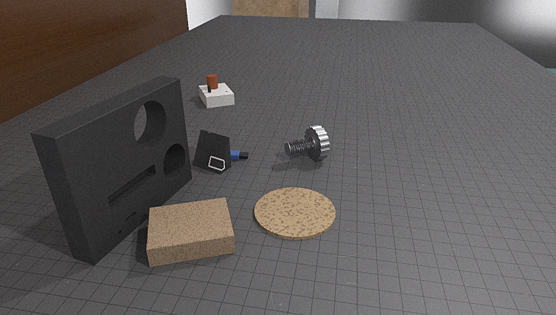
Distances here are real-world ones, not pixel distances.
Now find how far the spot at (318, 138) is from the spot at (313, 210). Approx. 118 millimetres.
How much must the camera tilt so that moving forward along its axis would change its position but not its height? Approx. 29°.
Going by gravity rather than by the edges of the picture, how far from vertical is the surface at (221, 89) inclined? Approx. 89°.
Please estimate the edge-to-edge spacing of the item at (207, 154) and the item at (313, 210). Approx. 79 millimetres.
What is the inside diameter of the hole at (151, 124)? Approx. 51 millimetres.
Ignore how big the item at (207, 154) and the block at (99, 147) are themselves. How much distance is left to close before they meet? Approx. 26 millimetres.
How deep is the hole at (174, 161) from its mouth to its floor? Approx. 26 millimetres.
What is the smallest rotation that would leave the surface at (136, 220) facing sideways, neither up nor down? Approx. 1°.
